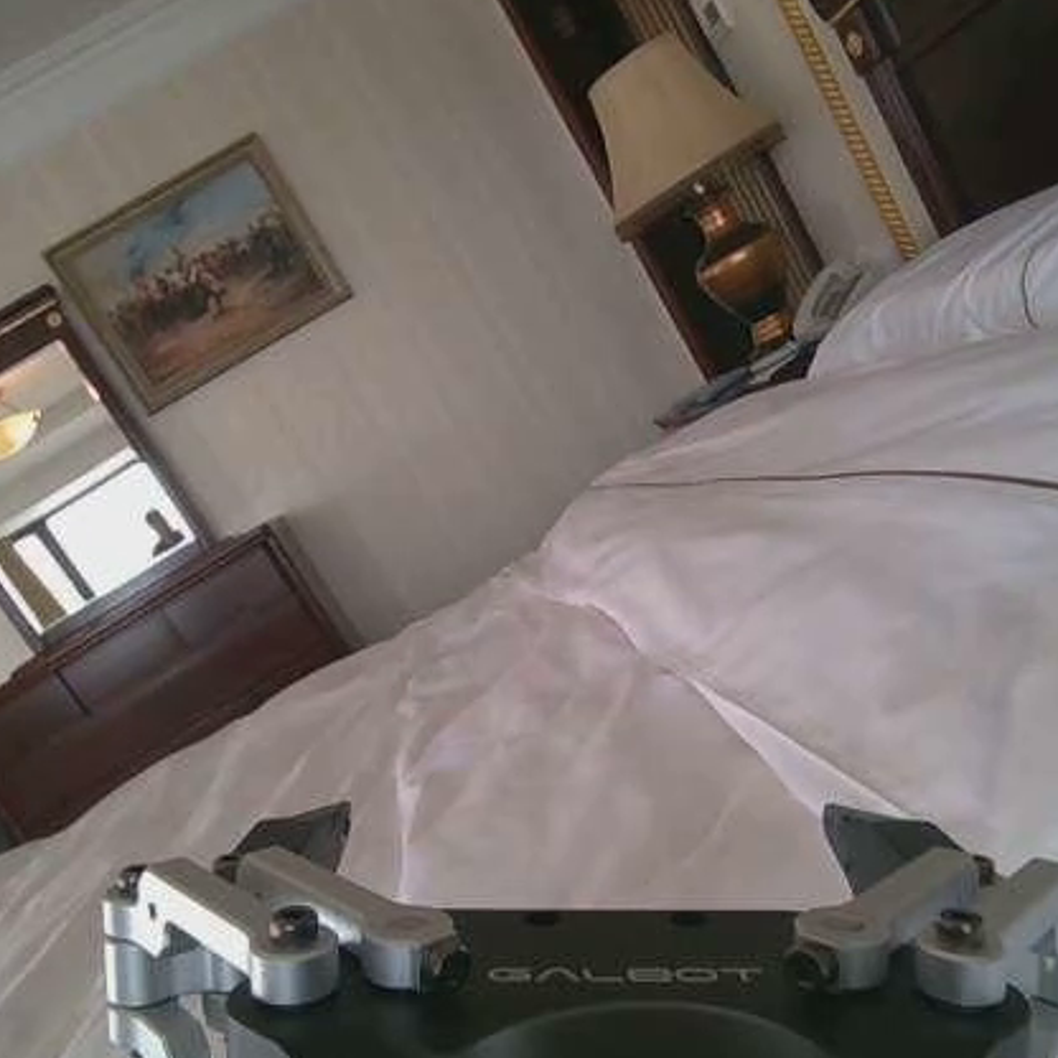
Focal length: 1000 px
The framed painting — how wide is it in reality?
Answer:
0.77 m.
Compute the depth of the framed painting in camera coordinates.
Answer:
3.26 m.
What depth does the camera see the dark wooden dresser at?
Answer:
2.95 m.
